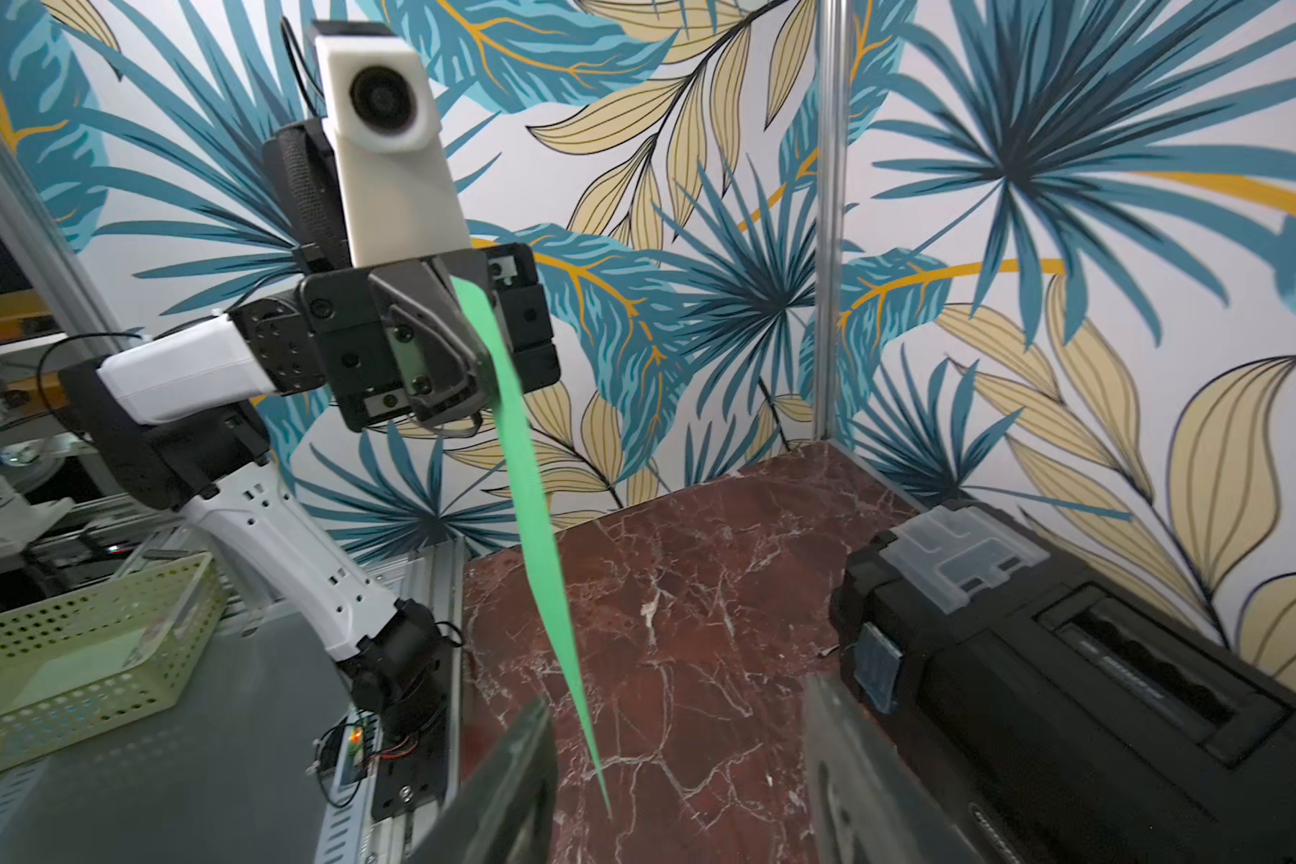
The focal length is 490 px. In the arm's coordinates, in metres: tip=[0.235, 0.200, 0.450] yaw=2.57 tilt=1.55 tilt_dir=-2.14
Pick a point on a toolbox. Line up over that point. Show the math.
Toolbox: pixel (1085, 673)
Going straight down, the gripper lands: below the picture
Offset right in the picture ≈ 0.281 m
Offset up in the picture ≈ 0.177 m
Picture right, in the arm's axes = (cos(yaw), sin(yaw)) = (cos(2.57), sin(2.57)) = (-0.841, 0.541)
Picture up, in the arm's axes = (-sin(yaw), cos(yaw)) = (-0.541, -0.841)
Move = offset right × picture right + offset up × picture up = 0.281 × (-0.841, 0.541) + 0.177 × (-0.541, -0.841) = (-0.332, 0.003) m
New position = tip + move = (0.235, 0.200) + (-0.332, 0.003) = (-0.097, 0.203) m
Distance to move = √((-0.332)² + 0.003²) = 0.332 m
Lined up before the move (within 0.02 m)? 0.332 ≥ 0.02, so no
